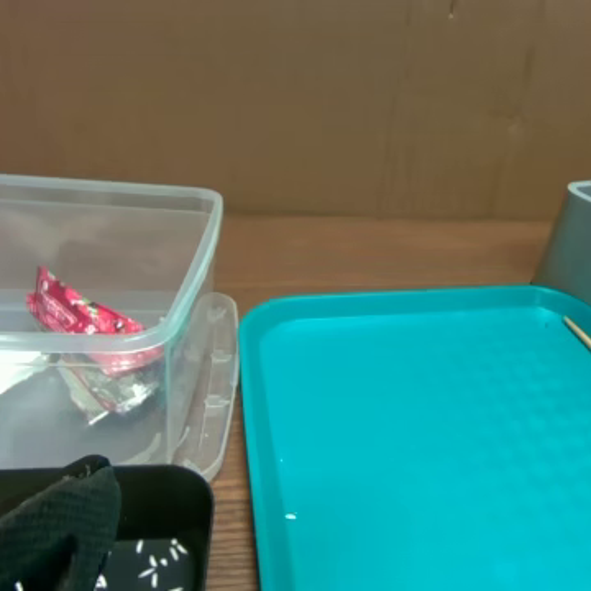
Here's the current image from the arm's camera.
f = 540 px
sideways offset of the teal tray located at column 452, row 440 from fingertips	Right by 4.7 cm
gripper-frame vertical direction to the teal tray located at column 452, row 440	Down
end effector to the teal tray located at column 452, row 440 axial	18.8 cm
